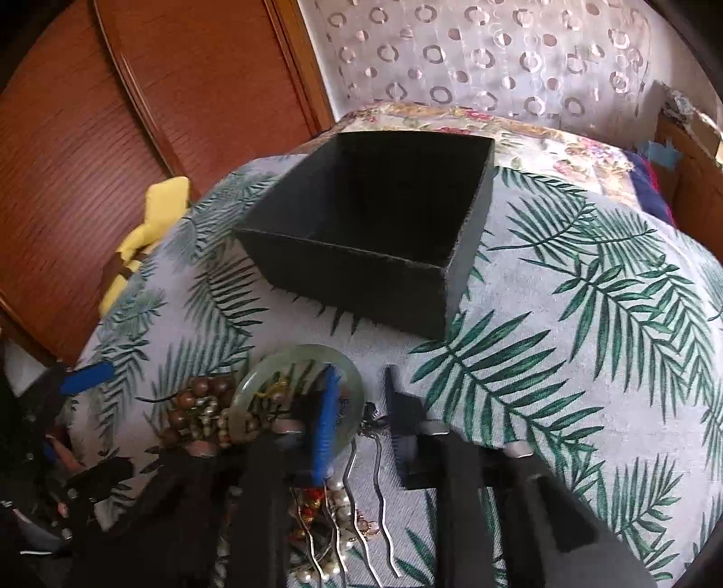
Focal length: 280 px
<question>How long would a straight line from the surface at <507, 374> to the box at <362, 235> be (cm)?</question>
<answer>Around 13.5 cm, point to point.</answer>
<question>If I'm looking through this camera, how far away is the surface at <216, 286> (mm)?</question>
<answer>About 214 mm from the camera.</answer>
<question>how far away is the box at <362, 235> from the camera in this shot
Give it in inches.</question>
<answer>The depth is 7.8 in.</answer>
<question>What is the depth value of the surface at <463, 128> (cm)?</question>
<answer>I'd say 91.6 cm.</answer>
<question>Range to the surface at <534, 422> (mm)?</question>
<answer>Approximately 102 mm.</answer>
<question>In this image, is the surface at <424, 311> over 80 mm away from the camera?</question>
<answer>Yep.</answer>
